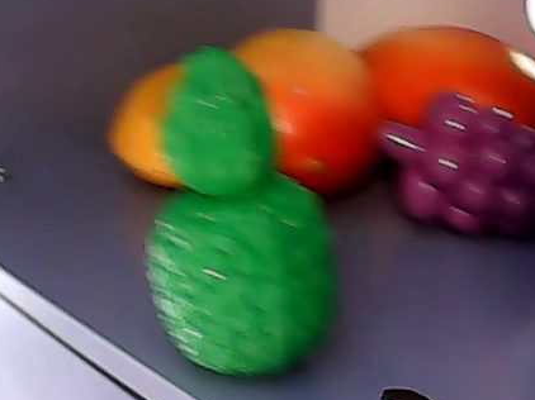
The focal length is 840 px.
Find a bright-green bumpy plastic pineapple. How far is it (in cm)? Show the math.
Position in the image: (241, 270)
Opposite edges: (241, 65), (241, 374)
Apparent span = 374 - 65 = 309 px
Physical span ≈ 7.0 cm
Depth = focal length × physical span / apparent span = 840 × 7.0 / 309 = 19.0 cm
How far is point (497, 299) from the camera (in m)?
0.252
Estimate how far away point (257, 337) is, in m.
0.185
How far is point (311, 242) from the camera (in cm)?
18.8
